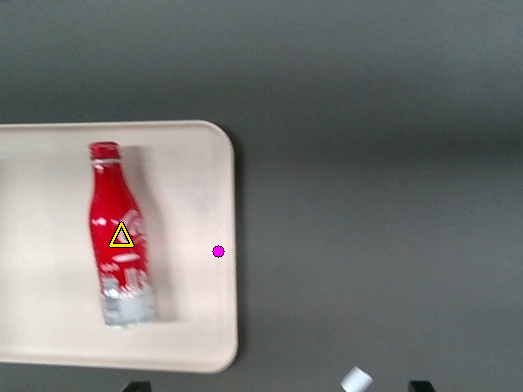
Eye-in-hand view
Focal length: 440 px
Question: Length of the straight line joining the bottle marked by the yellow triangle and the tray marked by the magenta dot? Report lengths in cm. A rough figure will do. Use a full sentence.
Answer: Between the bottle marked by the yellow triangle and the tray marked by the magenta dot, the distance is 10 cm.

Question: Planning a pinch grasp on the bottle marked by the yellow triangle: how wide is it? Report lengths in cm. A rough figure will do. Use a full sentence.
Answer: The width across the bottle marked by the yellow triangle works out to 5 cm.

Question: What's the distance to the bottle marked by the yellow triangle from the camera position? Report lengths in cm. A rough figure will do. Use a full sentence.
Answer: Judging by eye, the bottle marked by the yellow triangle is 45 cm from the camera.

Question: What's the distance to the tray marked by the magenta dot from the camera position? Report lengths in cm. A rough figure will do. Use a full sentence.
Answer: The depth at the tray marked by the magenta dot is 47 cm.

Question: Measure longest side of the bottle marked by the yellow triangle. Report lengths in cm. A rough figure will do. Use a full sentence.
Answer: In the real world, the longest dimension of the bottle marked by the yellow triangle is about 19 cm.

